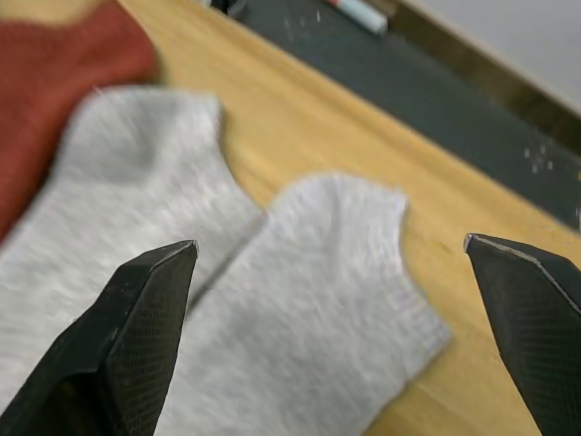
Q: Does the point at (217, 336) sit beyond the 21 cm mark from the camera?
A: no
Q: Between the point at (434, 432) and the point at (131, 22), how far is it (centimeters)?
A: 25.0 cm
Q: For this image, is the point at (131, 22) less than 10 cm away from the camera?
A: no
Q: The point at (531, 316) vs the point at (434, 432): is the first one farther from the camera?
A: no
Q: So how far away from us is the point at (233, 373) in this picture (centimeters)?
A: 16.3 cm
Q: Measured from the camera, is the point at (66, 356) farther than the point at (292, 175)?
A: no
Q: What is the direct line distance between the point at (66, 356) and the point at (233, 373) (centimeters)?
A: 11.2 cm
